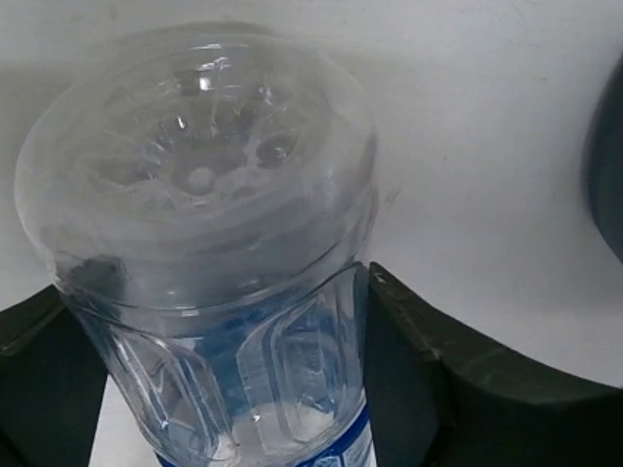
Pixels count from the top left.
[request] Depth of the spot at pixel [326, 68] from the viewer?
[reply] Somewhere near 5.6 in.
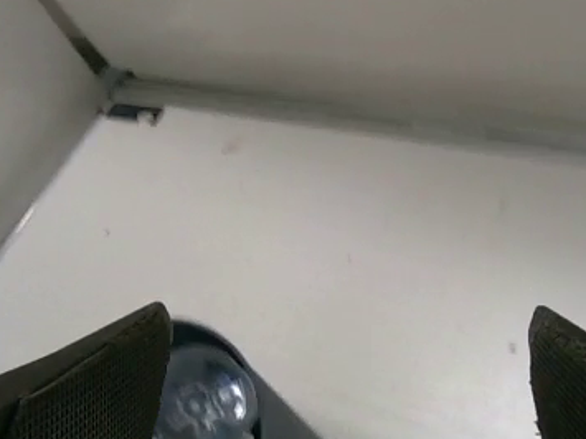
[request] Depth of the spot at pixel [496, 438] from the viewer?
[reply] Somewhere near 21.3 in.
